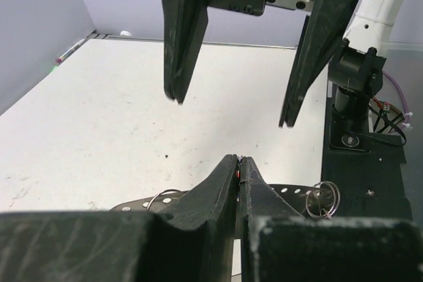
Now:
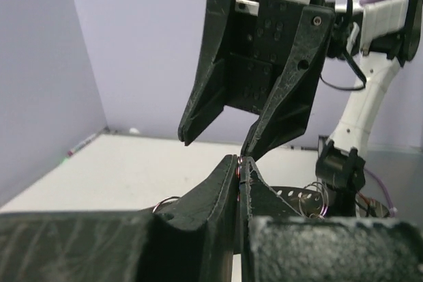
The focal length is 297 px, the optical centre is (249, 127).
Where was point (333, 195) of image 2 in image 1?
[345, 99]
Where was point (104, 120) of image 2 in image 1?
[91, 23]
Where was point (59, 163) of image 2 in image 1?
[49, 72]
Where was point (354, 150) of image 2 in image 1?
[372, 50]
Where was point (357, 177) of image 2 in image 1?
[375, 80]
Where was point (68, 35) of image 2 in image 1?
out of view
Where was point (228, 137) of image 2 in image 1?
[229, 38]
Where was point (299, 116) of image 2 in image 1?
moved
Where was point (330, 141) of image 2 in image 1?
[345, 40]
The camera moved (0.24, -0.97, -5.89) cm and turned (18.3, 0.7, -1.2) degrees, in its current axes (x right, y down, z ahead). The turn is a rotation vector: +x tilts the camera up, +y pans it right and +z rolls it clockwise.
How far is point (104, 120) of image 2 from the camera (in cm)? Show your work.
Same point in image 1: (91, 23)
Lens distortion: small
Without the rotation = (91, 23) rotated by (-18.3, -0.7, 1.2) degrees = (97, 118)
Parallax in x = 97 − 104 = -7 px, too small to triangulate
Depth ≈ 105.1 cm
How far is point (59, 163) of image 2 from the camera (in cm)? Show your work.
Same point in image 1: (49, 72)
Lens distortion: small
Without the rotation = (49, 72) rotated by (-18.3, -0.7, 1.2) degrees = (46, 163)
Parallax in x = 46 − 59 = -13 px
Pixels from centre = 46 − 249 = -203 px
Depth = (focal length × move right − pixels from centre × move ahead) ÷ parallax = (297 × 0.24 − (-203) × (-5.89)) ÷ (-13) = (71.28 − 1195.67) ÷ (-13) = -1124.39 ÷ (-13) = 86.5 cm
